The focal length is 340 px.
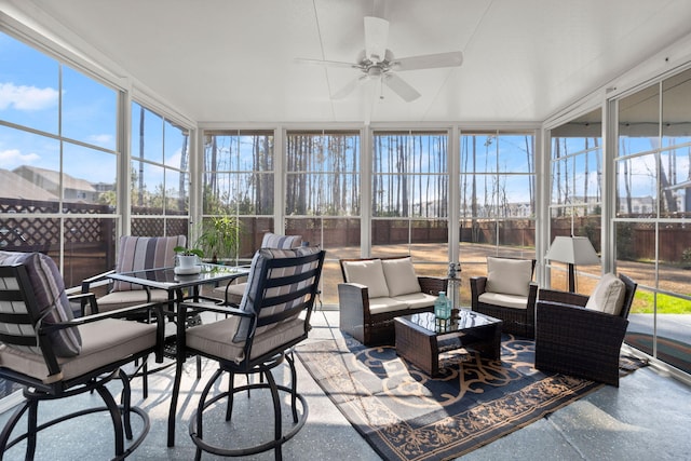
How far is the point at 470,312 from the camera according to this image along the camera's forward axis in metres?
3.46

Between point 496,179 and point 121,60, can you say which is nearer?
point 121,60

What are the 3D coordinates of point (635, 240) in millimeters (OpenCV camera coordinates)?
(2887, 97, 3340)

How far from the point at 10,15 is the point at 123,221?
184cm

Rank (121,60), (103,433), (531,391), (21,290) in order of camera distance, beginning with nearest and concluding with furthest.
(21,290), (103,433), (531,391), (121,60)

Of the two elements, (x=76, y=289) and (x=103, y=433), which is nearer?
(x=103, y=433)

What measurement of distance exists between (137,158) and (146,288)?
1.72 metres

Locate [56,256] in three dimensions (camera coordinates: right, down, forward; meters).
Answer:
(-2.39, 0.21, 2.78)

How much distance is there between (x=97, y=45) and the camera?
2848mm

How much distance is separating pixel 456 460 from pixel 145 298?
104 inches

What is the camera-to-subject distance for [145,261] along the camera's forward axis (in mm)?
3139

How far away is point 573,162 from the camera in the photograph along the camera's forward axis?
14.2 feet

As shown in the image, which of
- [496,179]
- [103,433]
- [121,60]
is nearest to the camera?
[103,433]

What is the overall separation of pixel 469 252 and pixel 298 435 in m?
3.67

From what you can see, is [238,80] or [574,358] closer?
[574,358]

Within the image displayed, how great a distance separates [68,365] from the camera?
154 centimetres

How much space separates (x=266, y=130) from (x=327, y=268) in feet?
7.35

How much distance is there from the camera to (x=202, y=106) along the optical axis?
170 inches

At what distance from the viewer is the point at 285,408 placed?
235cm

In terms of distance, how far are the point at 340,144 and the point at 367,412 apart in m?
3.63

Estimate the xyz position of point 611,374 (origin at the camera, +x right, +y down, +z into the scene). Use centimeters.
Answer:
(210, 113, 265)

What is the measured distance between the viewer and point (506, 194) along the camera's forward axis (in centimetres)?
491

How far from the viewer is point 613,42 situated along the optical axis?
2730mm
